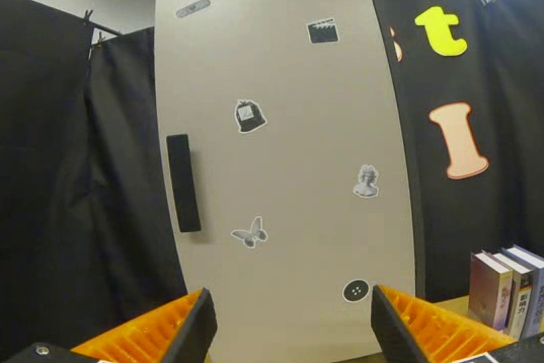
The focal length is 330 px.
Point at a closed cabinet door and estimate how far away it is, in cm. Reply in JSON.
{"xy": [288, 160], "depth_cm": 35.8}
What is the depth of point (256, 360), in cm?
33.7
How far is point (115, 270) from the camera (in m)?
1.054
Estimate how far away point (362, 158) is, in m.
0.362
